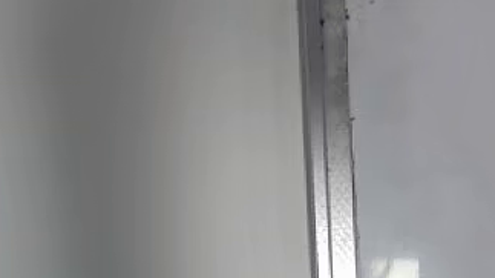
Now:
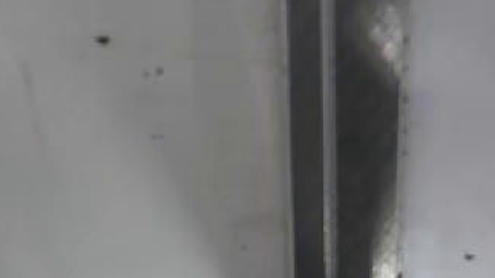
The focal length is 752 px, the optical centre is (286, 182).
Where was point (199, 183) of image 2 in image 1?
out of view
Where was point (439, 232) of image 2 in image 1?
[362, 5]
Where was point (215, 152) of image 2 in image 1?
out of view
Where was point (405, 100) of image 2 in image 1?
out of view
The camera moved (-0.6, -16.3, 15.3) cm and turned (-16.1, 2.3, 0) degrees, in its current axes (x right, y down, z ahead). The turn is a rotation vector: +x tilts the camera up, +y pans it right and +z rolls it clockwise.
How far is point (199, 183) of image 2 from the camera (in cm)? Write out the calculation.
In image 1: out of view, so can't triangulate
Depth by eye ≈ 12.2 cm
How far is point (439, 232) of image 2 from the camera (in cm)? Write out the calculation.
In image 1: (362, 5)
Lens distortion: small
With the camera's turn undone = (362, 5) rotated by (16.1, -2.3, 0) degrees = (338, -240)
Parallax in y = -240 − 232 = -472 px
Pixels from centre = -240 − 182 = -422 px
Depth = (focal length × move down − pixels from centre × move ahead) ÷ parallax = (752 × (-16.3) − (-422) × 15.3) ÷ (-472) = (-12257.6 − (-6456.6)) ÷ (-472) = -5801 ÷ (-472) = 12.3 cm
